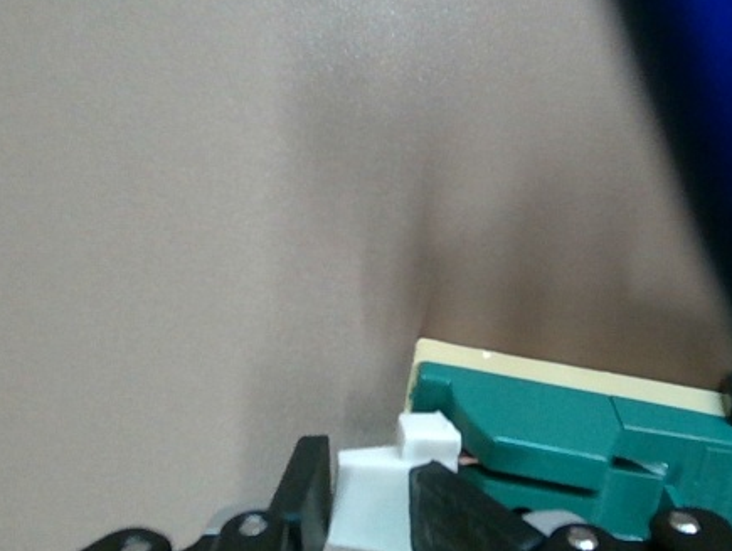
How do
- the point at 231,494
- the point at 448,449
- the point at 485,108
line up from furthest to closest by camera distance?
1. the point at 231,494
2. the point at 485,108
3. the point at 448,449

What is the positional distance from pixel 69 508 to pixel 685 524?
7.48 inches

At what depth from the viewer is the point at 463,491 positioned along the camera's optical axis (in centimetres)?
12.9

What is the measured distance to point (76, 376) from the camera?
209 mm

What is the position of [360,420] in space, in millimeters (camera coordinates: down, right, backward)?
(43, -1, -199)

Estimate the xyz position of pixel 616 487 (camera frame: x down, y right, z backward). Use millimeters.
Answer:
(52, 62, -159)

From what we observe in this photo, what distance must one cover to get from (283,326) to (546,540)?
0.102 meters

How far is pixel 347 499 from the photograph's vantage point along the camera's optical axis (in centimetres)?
14.3

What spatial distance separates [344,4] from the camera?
169mm

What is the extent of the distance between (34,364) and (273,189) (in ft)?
0.313

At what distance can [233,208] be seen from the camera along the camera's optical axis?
0.188 m

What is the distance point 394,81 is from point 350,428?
102 mm

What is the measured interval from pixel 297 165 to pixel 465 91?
0.166 feet

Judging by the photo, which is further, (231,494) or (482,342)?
(231,494)

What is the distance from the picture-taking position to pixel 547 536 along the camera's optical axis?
0.392ft

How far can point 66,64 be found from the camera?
185 millimetres

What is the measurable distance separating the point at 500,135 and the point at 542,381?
0.068 m

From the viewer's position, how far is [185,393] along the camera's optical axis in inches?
8.08

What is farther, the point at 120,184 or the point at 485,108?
the point at 120,184

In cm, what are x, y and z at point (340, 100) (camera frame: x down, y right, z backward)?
(-4.8, -0.7, -17.6)

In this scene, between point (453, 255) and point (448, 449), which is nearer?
point (448, 449)

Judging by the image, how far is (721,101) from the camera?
0.161 metres

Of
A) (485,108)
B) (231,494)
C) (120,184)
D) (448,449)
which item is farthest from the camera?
(231,494)
